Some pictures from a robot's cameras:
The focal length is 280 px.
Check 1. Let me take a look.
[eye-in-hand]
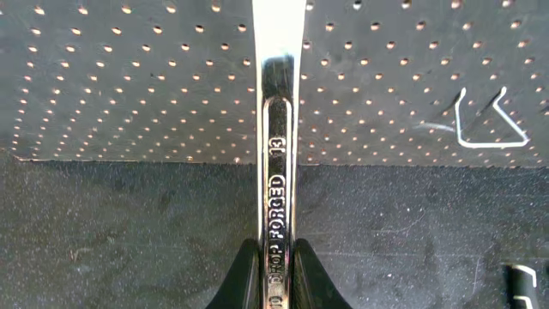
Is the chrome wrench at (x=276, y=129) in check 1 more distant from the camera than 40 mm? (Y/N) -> Y
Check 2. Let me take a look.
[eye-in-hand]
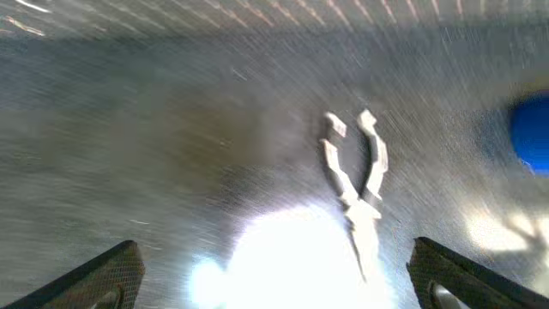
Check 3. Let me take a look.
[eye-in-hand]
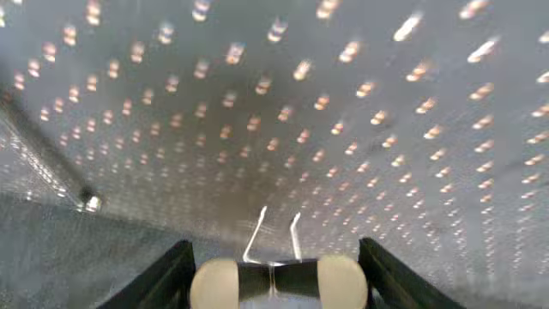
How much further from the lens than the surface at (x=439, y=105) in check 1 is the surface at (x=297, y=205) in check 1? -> About 74 mm
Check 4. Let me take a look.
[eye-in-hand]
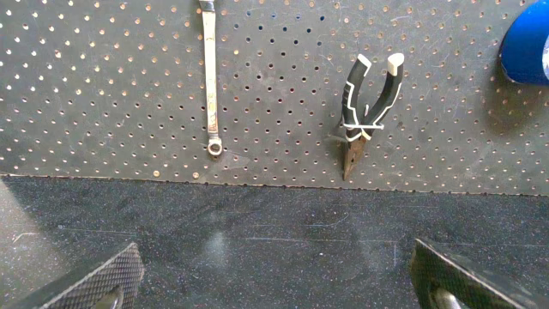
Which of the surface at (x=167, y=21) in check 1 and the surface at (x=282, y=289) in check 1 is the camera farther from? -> The surface at (x=167, y=21) in check 1
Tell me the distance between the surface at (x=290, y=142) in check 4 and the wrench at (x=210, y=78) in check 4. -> About 124 mm
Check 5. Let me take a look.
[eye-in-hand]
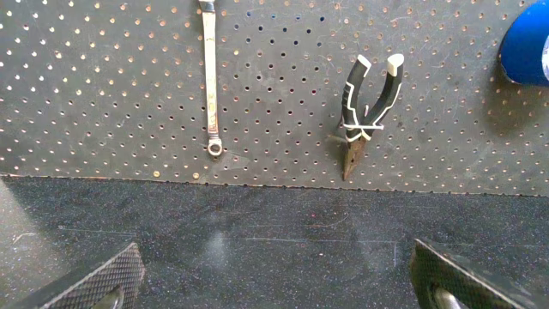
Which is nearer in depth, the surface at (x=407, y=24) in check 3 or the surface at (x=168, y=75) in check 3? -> The surface at (x=407, y=24) in check 3
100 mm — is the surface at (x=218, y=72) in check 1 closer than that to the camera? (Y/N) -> N
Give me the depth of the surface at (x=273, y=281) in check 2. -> About 255 mm
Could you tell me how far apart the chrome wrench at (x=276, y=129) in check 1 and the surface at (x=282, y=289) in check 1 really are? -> About 51 mm
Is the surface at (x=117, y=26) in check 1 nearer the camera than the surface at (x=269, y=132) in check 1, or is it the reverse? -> The surface at (x=269, y=132) in check 1
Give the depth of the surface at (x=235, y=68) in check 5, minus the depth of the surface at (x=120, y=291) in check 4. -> 228 mm
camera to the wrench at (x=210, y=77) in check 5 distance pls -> About 317 mm
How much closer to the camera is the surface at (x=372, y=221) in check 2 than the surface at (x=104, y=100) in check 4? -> 60 mm
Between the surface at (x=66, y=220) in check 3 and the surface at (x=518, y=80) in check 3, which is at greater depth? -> The surface at (x=66, y=220) in check 3
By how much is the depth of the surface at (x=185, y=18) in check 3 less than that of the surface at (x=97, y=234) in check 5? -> 179 mm
